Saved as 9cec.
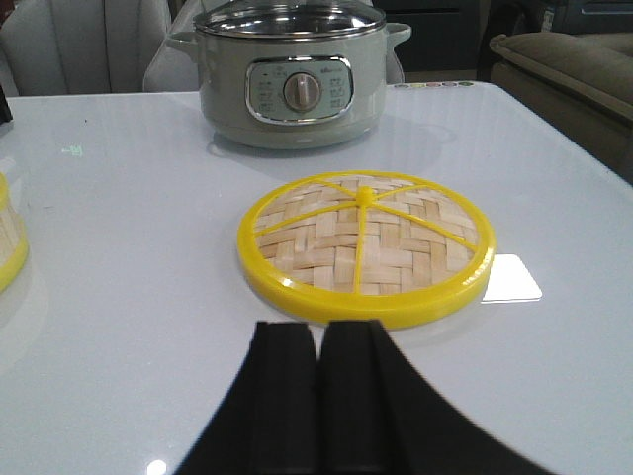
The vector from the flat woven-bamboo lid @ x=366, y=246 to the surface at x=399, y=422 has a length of 0.30 metres.
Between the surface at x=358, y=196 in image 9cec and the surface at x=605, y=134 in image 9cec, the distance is 1.00 metres.
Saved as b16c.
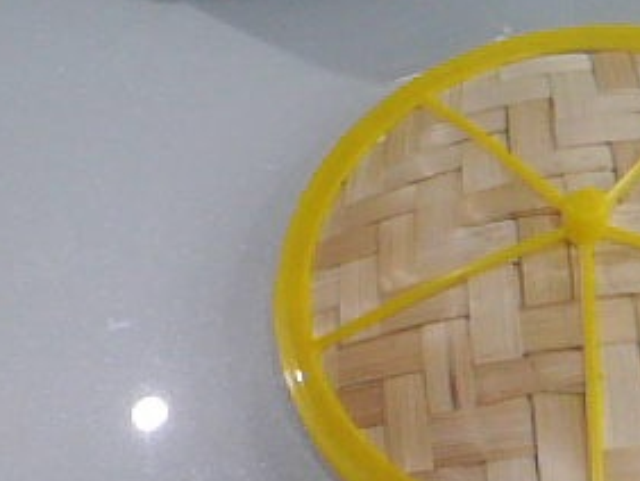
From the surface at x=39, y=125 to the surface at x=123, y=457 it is 0.18 metres.
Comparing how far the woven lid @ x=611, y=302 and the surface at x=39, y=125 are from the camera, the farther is the surface at x=39, y=125.
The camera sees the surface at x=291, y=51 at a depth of 0.50 metres.
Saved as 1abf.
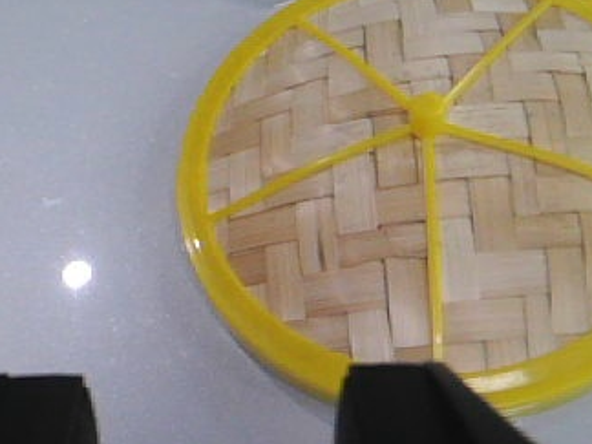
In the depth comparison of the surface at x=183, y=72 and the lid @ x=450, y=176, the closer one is the lid @ x=450, y=176.
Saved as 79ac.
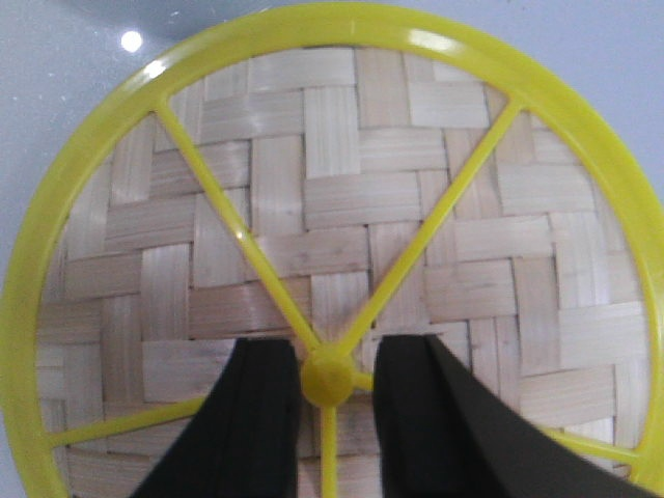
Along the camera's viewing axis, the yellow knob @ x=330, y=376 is 0.13 metres out.
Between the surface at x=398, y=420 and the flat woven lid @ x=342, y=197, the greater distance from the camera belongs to the flat woven lid @ x=342, y=197.
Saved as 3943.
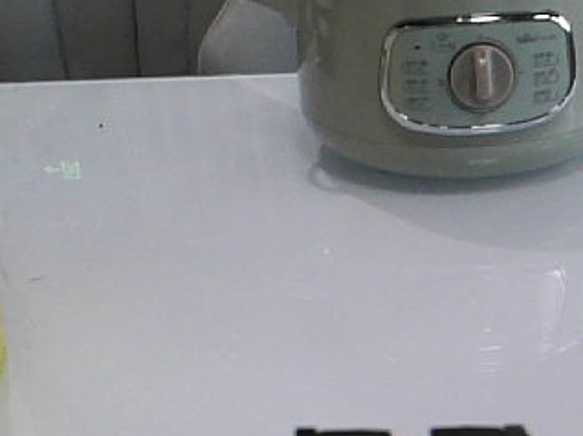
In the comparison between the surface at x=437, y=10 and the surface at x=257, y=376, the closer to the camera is the surface at x=257, y=376.
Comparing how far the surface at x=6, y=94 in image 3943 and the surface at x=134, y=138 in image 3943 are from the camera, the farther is the surface at x=6, y=94 in image 3943.
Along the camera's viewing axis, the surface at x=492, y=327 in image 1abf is 0.35 metres out.
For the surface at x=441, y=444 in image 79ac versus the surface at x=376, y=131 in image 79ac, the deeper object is the surface at x=376, y=131 in image 79ac.
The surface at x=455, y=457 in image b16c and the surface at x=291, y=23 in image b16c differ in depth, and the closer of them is the surface at x=455, y=457 in image b16c.
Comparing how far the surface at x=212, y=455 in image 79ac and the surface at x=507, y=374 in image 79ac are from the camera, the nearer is the surface at x=212, y=455 in image 79ac.
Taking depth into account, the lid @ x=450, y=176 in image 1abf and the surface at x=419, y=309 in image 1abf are 0.06 metres apart.
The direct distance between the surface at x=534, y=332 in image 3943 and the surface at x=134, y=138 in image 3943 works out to 0.43 metres.
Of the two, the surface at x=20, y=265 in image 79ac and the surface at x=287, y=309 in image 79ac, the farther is the surface at x=20, y=265 in image 79ac.
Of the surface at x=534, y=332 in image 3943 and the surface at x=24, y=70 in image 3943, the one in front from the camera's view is the surface at x=534, y=332 in image 3943.
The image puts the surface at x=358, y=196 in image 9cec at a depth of 0.42 metres.
